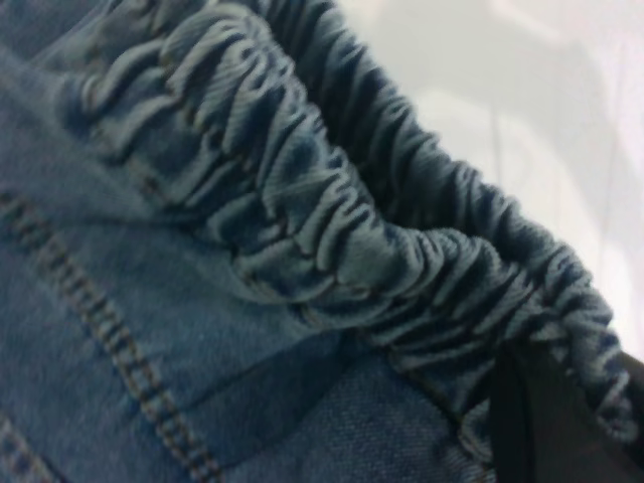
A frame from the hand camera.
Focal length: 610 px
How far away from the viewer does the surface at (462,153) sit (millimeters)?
405 mm.
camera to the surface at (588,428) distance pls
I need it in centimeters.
9.4 cm.
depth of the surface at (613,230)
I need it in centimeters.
47.8 cm.
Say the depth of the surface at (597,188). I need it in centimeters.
47.3 cm.
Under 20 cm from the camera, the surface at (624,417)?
Yes.
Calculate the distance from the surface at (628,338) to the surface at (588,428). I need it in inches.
17.2 in.
